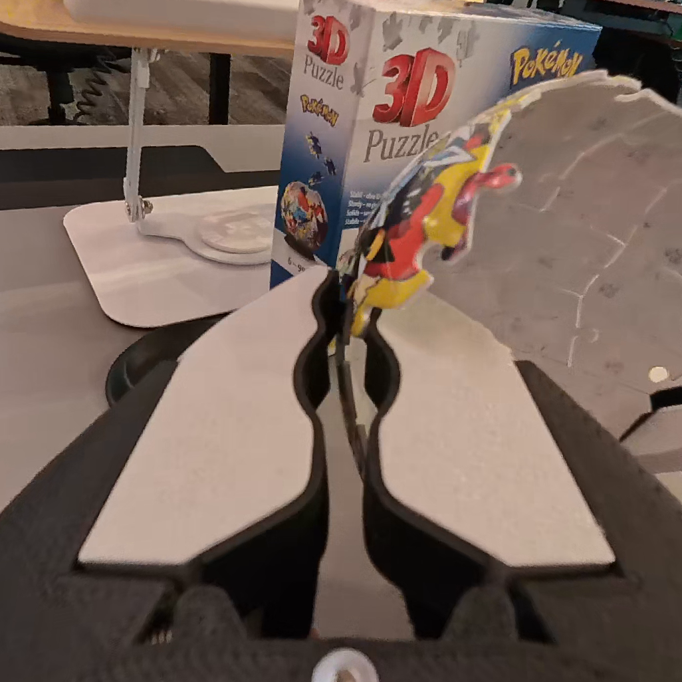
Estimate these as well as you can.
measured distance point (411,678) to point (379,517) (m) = 0.02
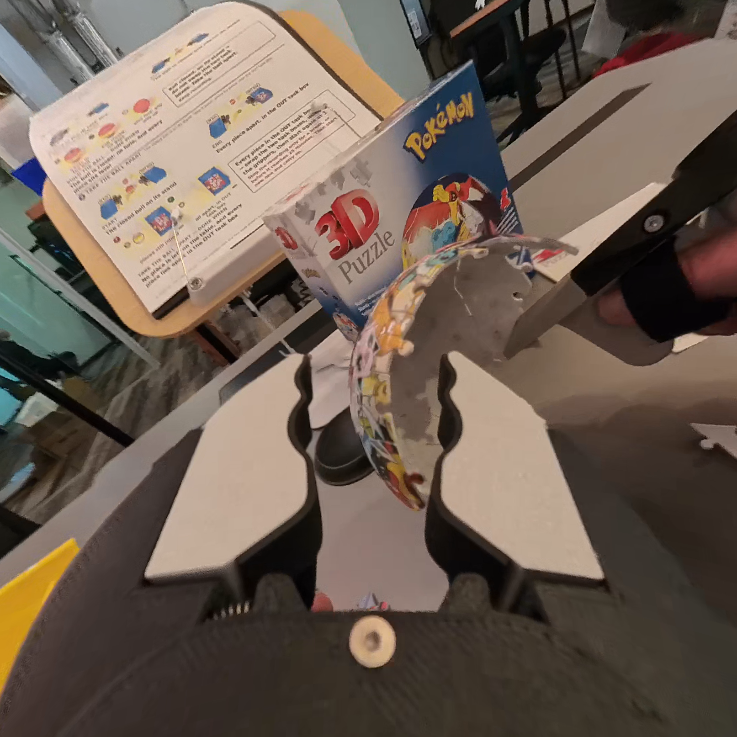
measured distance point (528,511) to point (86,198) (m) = 0.47
